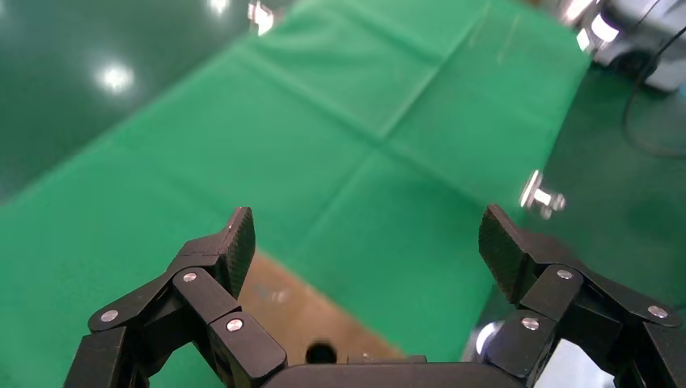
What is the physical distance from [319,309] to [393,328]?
0.801 ft

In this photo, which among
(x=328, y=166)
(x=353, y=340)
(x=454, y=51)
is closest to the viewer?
(x=353, y=340)

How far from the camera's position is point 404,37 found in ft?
2.258

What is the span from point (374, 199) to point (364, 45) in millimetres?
327

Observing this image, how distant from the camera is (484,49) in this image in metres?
0.742

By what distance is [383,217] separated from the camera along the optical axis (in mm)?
500

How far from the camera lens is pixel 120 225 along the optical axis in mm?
410

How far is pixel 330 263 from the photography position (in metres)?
0.452

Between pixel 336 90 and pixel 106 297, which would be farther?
pixel 336 90

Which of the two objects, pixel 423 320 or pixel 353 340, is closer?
pixel 353 340

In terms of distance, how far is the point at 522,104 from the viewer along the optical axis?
0.697 meters

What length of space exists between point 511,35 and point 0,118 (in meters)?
0.916

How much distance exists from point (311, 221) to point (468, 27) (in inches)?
23.19

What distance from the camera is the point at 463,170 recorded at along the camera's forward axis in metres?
0.579

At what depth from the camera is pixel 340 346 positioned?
212 millimetres

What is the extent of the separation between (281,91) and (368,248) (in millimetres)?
282

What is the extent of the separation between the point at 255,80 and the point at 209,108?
8.8 cm

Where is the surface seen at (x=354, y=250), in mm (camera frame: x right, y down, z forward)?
(14, 69, 468)

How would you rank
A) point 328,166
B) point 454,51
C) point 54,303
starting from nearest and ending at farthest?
point 54,303
point 328,166
point 454,51

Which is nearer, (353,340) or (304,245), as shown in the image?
(353,340)

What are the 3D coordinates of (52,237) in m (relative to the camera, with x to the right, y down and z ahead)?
(-0.325, 0.043, 0.389)

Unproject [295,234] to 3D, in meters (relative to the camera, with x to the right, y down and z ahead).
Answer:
(-0.062, 0.047, 0.457)

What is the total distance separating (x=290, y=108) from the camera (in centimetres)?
54.4
